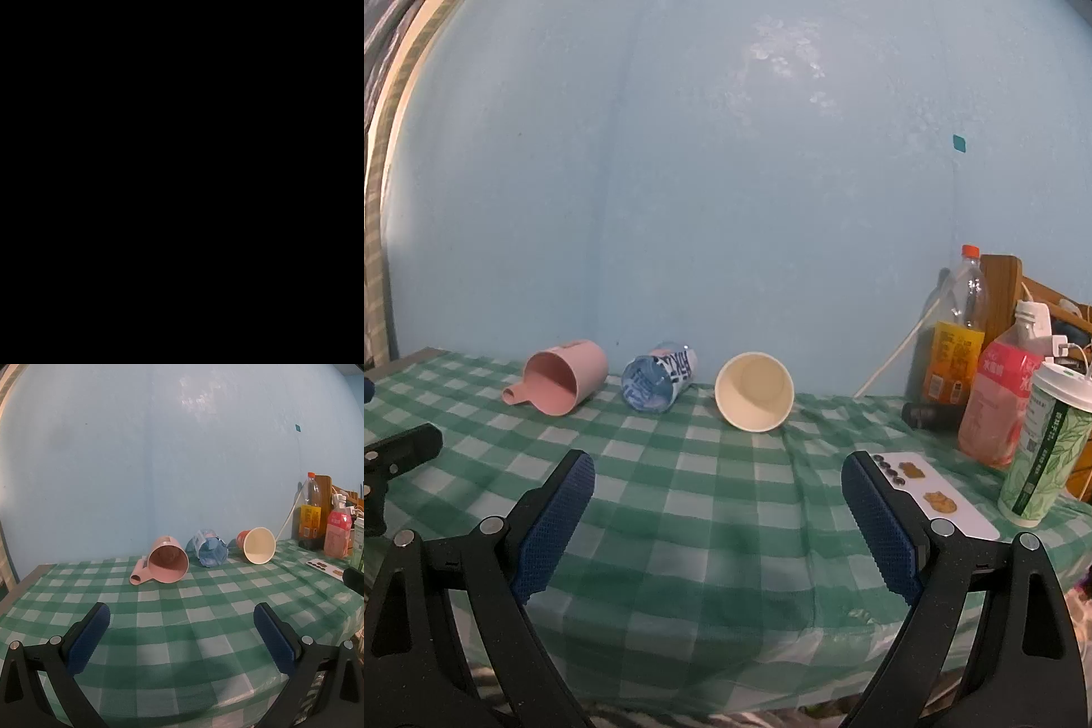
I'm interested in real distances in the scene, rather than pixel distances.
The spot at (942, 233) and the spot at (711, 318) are 411 mm apart.
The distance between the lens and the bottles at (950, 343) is 433 mm.
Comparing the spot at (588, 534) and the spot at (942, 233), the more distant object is the spot at (942, 233).
